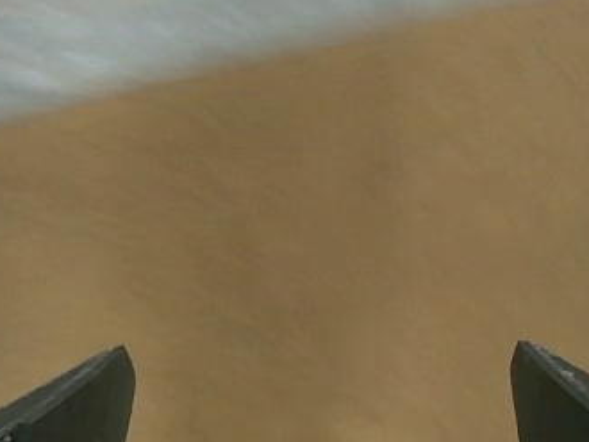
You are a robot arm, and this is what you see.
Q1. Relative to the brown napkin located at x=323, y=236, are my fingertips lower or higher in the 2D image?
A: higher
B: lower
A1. B

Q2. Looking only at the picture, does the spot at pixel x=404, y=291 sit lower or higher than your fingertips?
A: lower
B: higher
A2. B

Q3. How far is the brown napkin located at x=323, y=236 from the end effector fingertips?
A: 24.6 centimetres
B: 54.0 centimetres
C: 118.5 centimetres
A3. A

